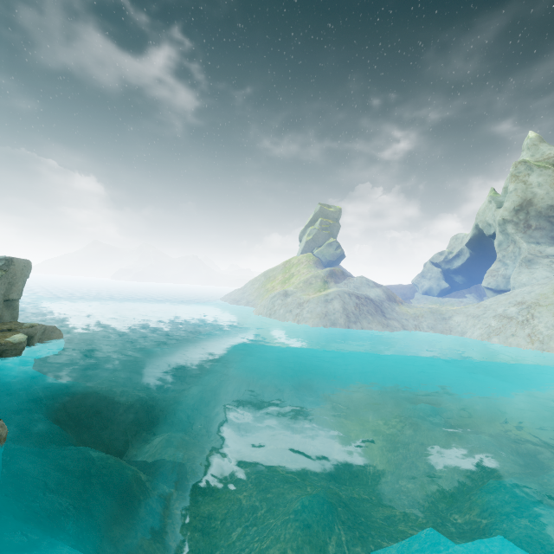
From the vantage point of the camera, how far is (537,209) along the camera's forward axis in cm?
4159

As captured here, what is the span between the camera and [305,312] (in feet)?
118

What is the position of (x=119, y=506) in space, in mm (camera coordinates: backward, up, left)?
(-11023, -9146, 6252)

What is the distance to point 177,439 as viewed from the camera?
19312 mm

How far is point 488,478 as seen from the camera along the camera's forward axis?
49.5ft

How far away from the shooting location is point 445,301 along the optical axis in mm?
56094

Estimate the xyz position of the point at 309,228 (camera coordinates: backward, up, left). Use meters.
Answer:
(-68.62, 12.12, -8.04)

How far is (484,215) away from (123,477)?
63.5m

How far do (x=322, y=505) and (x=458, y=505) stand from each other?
6.96 meters

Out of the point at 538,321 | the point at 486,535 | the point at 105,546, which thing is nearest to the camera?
the point at 105,546

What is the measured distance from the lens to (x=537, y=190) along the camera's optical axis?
42156 millimetres

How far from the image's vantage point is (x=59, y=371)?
3591 centimetres

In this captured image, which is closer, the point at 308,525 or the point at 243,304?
the point at 308,525

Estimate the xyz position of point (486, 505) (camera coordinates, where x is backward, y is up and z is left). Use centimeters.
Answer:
(-1166, -964, -884)

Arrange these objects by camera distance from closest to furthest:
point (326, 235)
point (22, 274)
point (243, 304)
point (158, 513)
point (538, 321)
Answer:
1. point (158, 513)
2. point (22, 274)
3. point (538, 321)
4. point (243, 304)
5. point (326, 235)

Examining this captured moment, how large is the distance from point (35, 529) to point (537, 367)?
34.8m

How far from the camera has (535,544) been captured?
9211 mm

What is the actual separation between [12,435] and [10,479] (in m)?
5.09

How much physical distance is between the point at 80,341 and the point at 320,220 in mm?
53912

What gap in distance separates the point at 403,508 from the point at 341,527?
23.1 feet

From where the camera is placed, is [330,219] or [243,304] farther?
[330,219]

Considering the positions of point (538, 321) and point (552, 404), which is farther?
point (538, 321)

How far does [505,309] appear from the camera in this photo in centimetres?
3191
